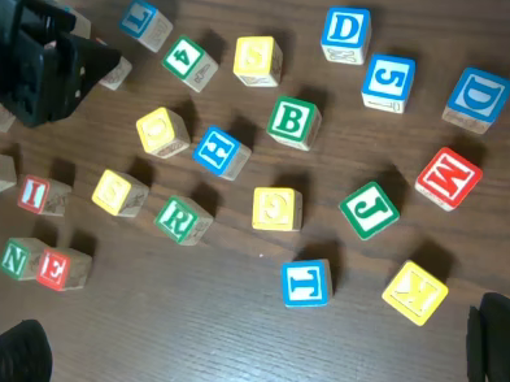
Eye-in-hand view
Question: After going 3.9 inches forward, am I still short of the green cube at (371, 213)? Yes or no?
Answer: yes

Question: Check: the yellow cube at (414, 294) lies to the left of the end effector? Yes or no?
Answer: no

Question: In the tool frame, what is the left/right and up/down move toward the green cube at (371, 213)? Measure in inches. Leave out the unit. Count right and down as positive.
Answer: [3.2, 2.4]

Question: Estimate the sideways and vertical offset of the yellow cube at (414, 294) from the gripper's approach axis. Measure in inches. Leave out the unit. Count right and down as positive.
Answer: [4.1, 4.0]

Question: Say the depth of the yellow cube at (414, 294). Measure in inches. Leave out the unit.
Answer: 10.5

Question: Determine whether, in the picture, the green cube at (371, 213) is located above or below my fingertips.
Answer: above

